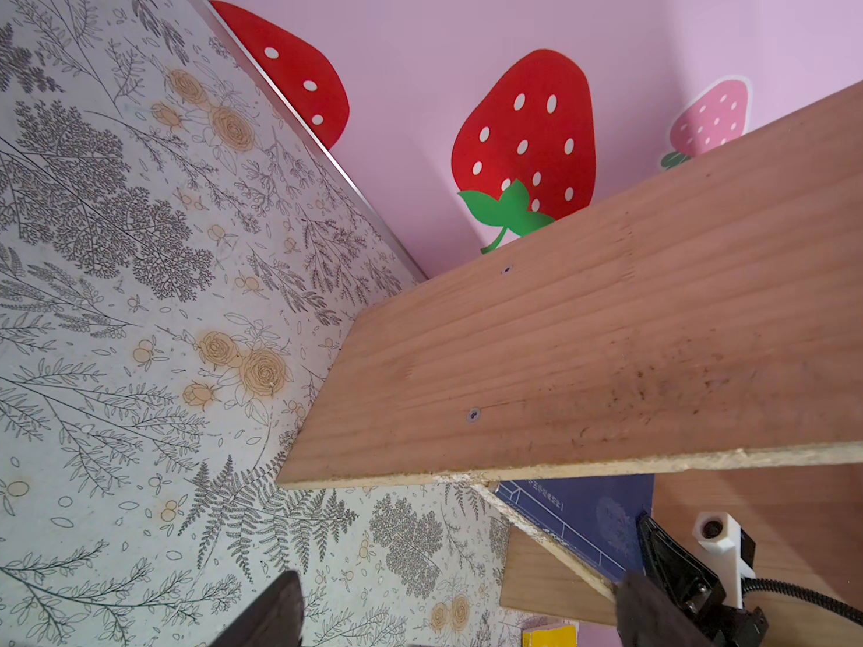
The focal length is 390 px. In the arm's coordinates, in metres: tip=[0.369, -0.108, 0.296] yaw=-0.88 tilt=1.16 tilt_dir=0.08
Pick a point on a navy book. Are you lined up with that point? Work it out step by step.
Navy book: at (585, 511)
Going straight down, the gripper lands at: (115, 552)
Error right in the picture: about 0.202 m
Error up in the picture: about 0.023 m
Picture right, in the arm's axes = (cos(yaw), sin(yaw)) = (cos(-0.88), sin(-0.88)) = (0.637, -0.771)
Picture up, in the arm's axes = (-sin(yaw), cos(yaw)) = (0.771, 0.637)
Move = error right * picture right + error up * picture up = 0.202 * (0.637, -0.771) + 0.023 * (0.771, 0.637) = (0.146, -0.141) m
Goal = tip + move = (0.369, -0.108) + (0.146, -0.141) = (0.515, -0.249) m
Distance to move = sqrt(0.146^2 + (-0.141)^2) = 0.203 m
Lined up (within 0.02 m)? 0.203 >= 0.02, so no
